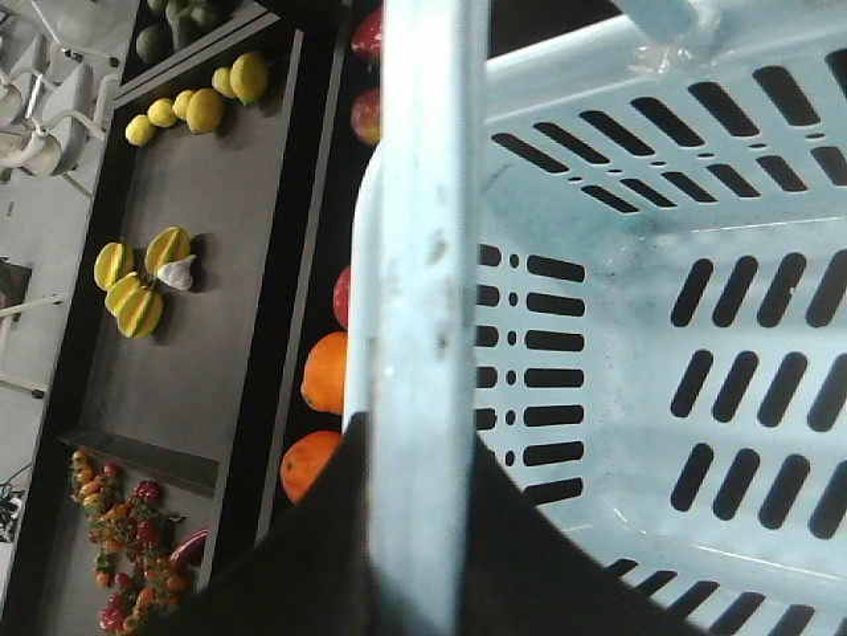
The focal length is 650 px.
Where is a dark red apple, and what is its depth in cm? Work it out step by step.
Location: (365, 113)
Opposite edges: (365, 90), (365, 143)
Span in the image = 143 - 90 = 53 px
Actual span ≈ 6.5 cm
Distance = focal length · actual span / span in the image = 650 · 6.5 / 53 = 79.7 cm
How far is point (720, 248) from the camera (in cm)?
29.8
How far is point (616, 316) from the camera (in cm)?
32.5
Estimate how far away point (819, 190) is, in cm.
25.3
